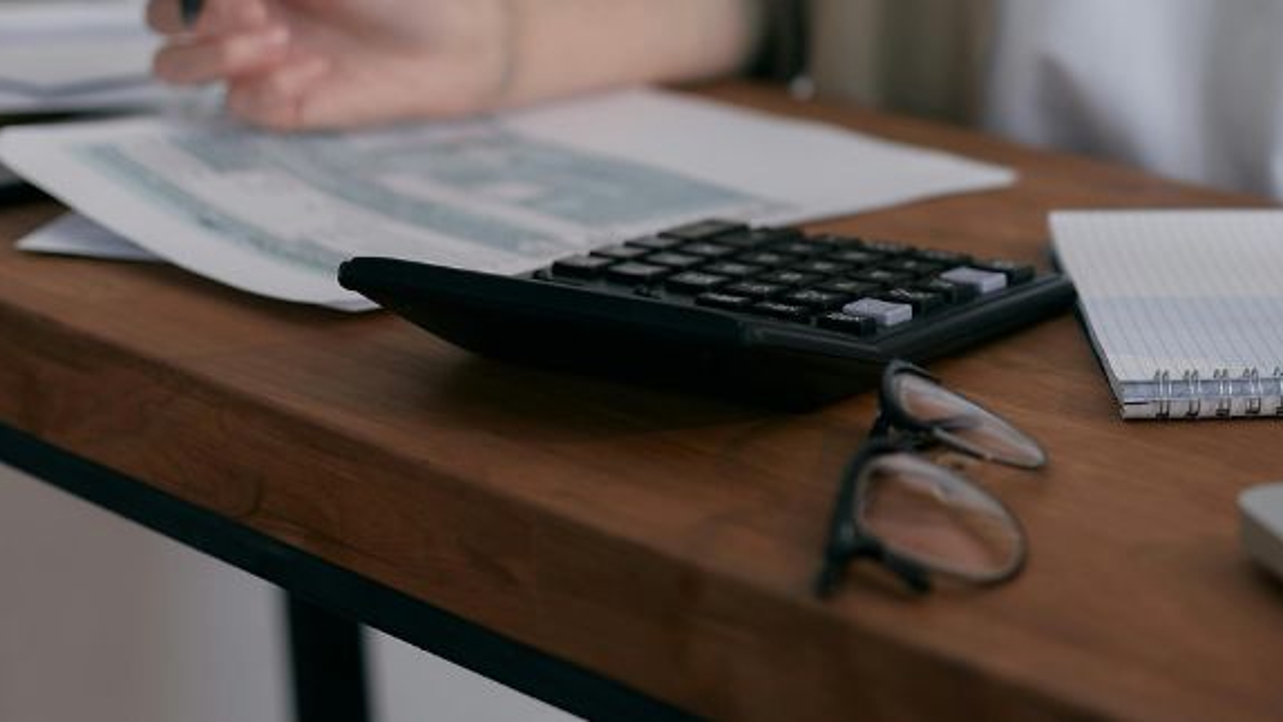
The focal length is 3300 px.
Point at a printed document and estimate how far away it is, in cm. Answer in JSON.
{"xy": [459, 182], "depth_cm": 113.2}
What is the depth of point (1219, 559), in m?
0.767
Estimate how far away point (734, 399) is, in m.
0.871
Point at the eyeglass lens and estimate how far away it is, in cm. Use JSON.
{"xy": [939, 519], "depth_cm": 77.5}
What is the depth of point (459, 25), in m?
1.249
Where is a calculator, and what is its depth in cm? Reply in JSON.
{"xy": [725, 309], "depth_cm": 86.7}
